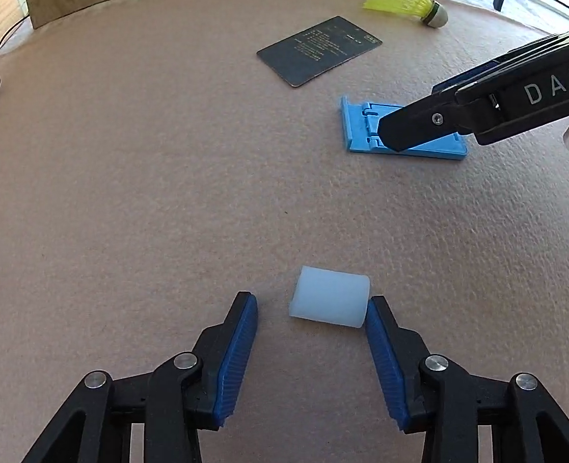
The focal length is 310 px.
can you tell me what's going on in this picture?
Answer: a gripper with black and blue fingers is reaching around a small pale block on a brownish surface, with a few other items lying further back.
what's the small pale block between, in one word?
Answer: fingers
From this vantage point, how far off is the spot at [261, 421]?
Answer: 11.1 cm
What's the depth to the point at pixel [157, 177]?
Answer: 15.7 cm
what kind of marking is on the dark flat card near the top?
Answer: it has some small, faint gold-coloured printing on it.
